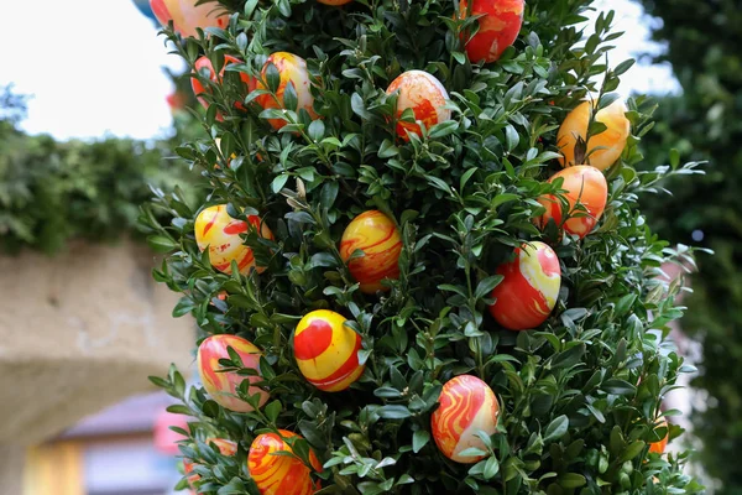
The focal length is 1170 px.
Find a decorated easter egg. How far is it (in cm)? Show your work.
Location: (527, 287)
Endpoints: (510, 328), (545, 245)
Apparent size = sqrt((545 - 510)^2 + (328 - 245)^2) = 90 px
Real size: about 5.8 cm
Depth = focal length * real size / apparent size = 1170 * 5.8 / 90 = 75.4 cm
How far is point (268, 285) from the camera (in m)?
0.797
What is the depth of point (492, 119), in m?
0.767
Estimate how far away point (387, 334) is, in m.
0.761
